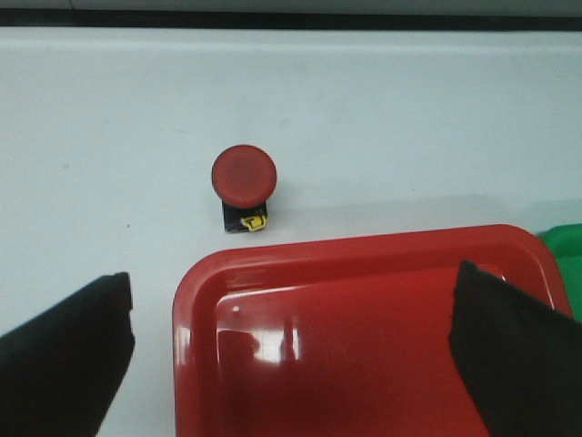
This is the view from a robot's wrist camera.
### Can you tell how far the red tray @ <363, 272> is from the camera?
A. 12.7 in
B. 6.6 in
A. 12.7 in

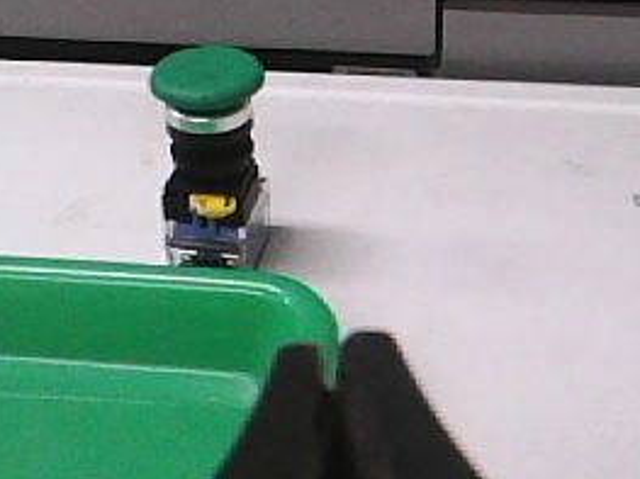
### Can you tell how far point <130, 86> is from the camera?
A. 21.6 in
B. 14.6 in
A. 21.6 in

